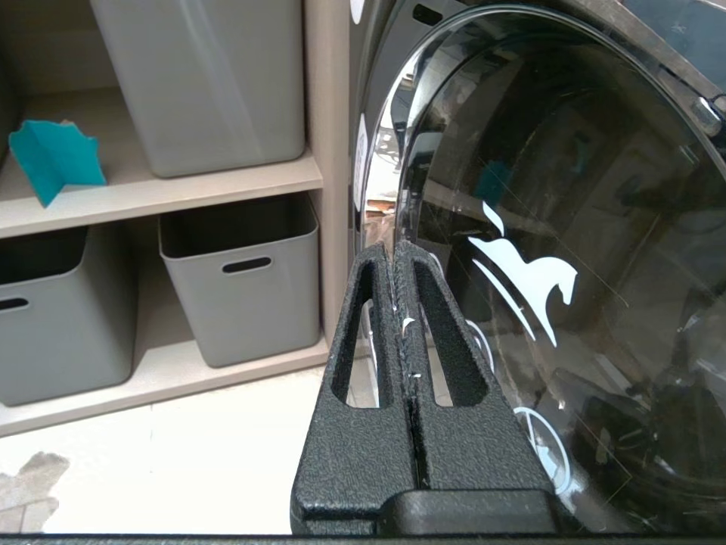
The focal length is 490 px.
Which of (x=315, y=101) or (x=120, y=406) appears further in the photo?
(x=120, y=406)

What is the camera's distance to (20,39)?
0.855 meters

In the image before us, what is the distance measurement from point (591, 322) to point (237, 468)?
76.8 cm

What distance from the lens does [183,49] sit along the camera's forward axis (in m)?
0.603

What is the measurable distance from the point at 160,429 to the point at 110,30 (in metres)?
0.672

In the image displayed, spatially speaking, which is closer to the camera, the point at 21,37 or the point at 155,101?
the point at 155,101

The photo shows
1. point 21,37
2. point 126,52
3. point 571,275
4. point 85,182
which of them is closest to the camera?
point 571,275

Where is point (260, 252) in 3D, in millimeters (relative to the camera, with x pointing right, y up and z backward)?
(-164, 32, -792)

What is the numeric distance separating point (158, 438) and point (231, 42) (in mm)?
687

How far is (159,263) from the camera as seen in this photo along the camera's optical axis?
3.732 feet

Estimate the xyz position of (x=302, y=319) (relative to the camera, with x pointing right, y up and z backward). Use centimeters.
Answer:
(-11.4, -8.9, -93.8)

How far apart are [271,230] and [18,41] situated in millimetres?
552

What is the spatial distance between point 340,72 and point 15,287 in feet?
1.851

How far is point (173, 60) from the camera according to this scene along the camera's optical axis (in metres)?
0.609

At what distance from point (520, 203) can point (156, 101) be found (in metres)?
0.538

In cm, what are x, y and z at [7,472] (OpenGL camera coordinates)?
(-61.8, -34.8, -83.9)

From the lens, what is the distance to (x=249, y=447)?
89.1 cm

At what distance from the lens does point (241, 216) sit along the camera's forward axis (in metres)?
0.986

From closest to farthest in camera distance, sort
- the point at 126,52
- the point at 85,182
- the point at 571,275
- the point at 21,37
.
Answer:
the point at 571,275, the point at 126,52, the point at 85,182, the point at 21,37

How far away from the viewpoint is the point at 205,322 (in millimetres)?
865

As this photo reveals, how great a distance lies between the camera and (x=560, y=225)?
26.0 centimetres

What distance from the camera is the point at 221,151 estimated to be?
0.713 meters

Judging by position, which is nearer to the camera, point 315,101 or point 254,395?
point 315,101
